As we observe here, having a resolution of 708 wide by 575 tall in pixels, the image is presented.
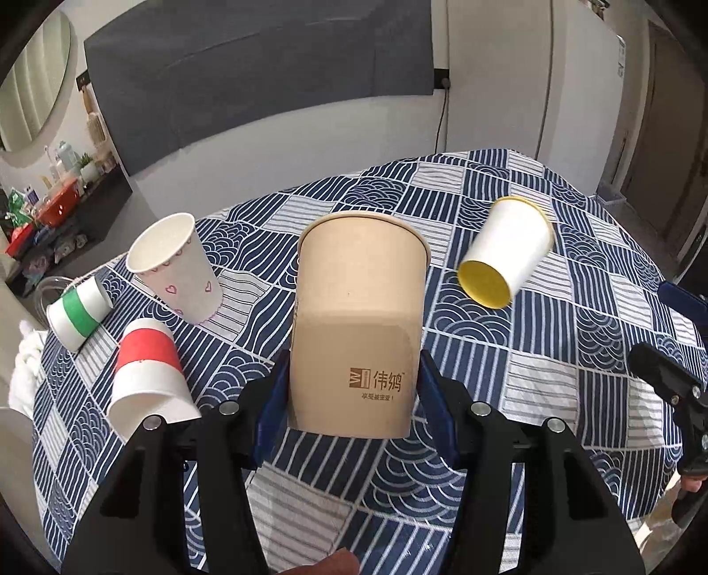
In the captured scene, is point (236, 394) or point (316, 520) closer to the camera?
point (316, 520)

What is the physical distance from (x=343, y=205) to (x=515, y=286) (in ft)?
0.746

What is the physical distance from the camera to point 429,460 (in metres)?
0.150

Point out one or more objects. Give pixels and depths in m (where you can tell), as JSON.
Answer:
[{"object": "green-banded cup", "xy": [78, 310]}, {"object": "brown paper cup", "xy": [356, 319], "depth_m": 0.099}, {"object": "red-banded cup", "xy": [148, 381], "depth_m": 0.131}, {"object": "yellow-lined cup", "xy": [505, 257], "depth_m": 0.188}, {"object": "heart-print cup", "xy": [175, 266], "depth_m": 0.177}]

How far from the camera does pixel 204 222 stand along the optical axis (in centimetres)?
34.5

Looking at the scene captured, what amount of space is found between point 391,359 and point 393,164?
370 millimetres

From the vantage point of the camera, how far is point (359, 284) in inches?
4.09

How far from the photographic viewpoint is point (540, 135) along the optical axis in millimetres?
531

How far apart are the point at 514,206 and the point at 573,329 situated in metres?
0.130

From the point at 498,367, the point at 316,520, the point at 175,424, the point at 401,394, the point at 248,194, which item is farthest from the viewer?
the point at 248,194

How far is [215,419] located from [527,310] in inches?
9.91

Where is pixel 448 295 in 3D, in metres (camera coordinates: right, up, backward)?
(0.086, -0.006, -0.235)

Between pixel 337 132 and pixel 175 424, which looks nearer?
pixel 175 424

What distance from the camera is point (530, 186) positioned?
344mm

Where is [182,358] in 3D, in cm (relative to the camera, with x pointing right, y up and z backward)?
(-15.8, -6.6, -21.1)

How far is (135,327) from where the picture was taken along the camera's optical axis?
6.71 inches

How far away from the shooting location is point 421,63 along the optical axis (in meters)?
0.696

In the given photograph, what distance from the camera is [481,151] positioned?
41.1 cm
